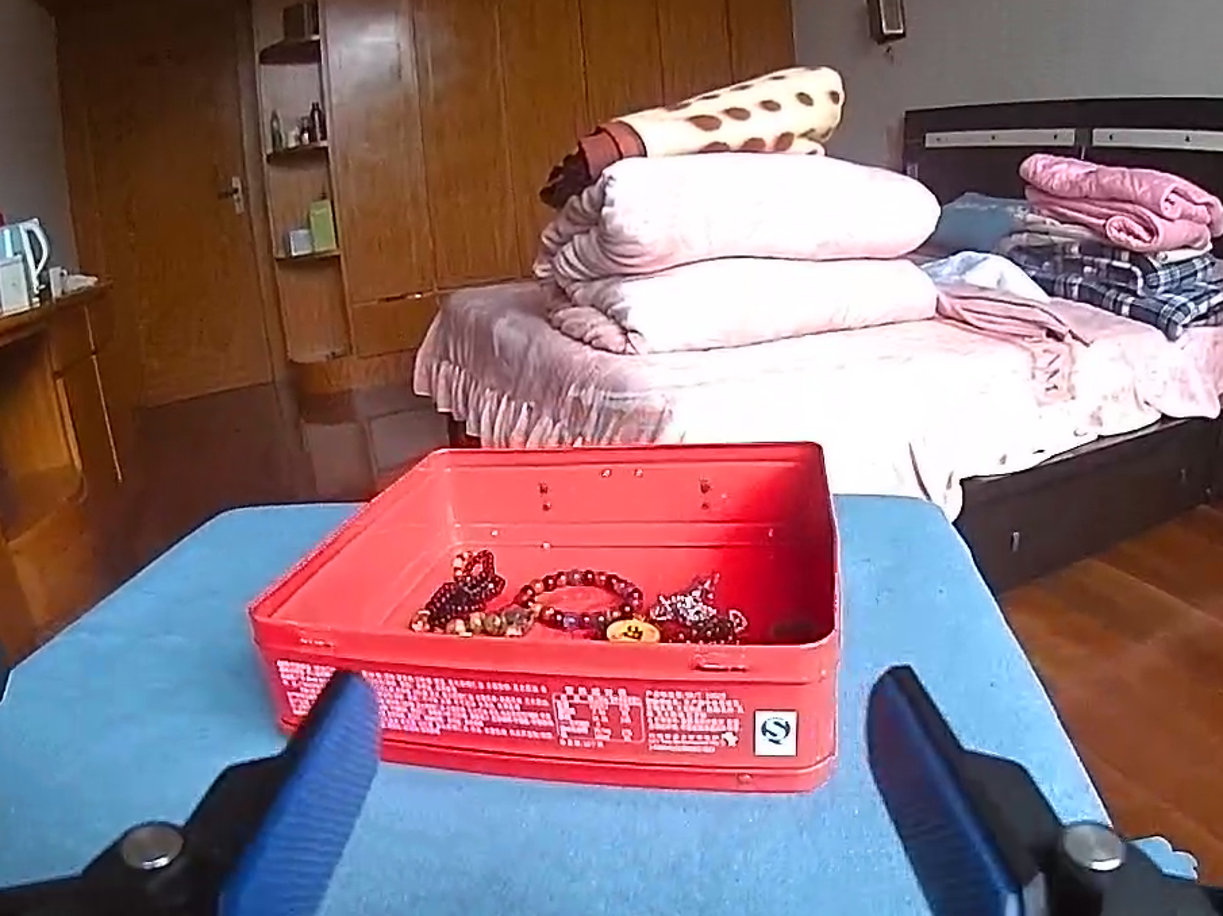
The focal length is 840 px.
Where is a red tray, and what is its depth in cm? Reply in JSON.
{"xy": [542, 701], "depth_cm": 31.2}
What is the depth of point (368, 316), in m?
3.484
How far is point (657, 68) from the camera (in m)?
3.610
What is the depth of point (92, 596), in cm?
157.5
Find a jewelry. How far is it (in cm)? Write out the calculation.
Pixel: (625, 592)
Endpoints: (516, 601), (642, 601)
Apparent span = 642 - 516 = 126 px
Real span ≈ 7.4 cm
Depth = focal length * real span / apparent span = 840 * 7.4 / 126 = 49.3 cm
